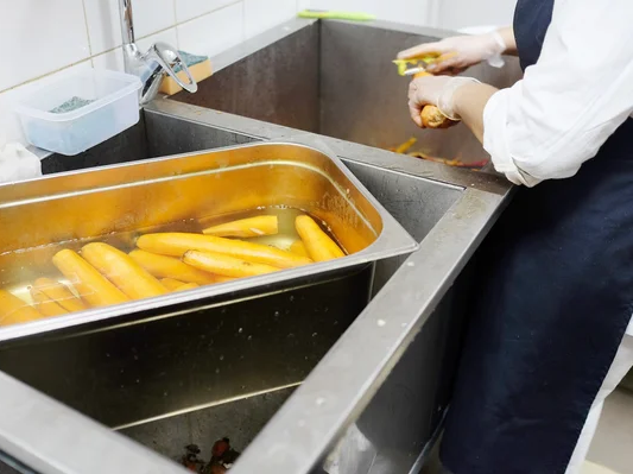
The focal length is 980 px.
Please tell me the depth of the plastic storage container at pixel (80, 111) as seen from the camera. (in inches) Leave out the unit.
45.9

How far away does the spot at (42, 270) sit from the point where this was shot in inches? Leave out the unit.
43.5

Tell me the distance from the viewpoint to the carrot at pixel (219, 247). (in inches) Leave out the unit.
44.4

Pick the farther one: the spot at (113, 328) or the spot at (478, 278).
spot at (478, 278)

